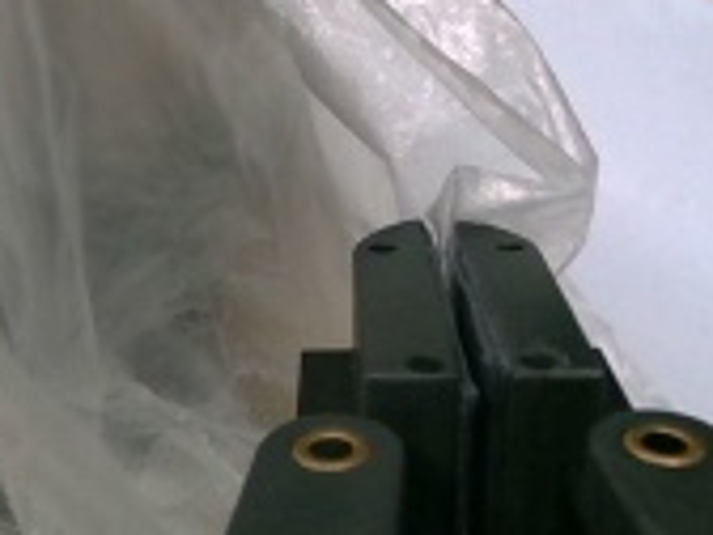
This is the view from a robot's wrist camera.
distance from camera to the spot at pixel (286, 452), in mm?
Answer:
71
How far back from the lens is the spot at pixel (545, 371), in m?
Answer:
0.078
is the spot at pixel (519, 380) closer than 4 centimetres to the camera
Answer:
nope
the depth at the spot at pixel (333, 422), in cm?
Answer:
7.5
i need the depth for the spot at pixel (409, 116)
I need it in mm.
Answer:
153
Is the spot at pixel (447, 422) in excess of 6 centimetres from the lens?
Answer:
yep
